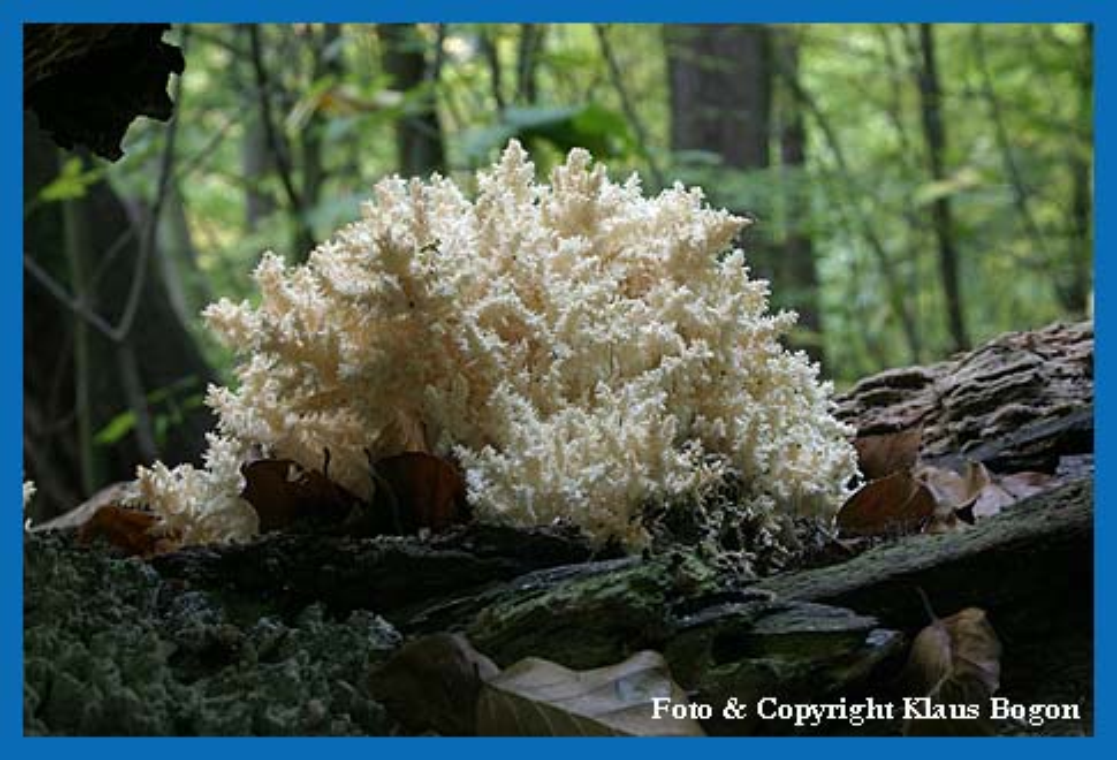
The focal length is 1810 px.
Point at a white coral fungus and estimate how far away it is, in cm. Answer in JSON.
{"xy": [521, 358], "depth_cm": 62.7}
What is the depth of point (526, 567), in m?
0.584
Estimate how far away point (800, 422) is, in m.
0.658
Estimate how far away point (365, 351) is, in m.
0.610
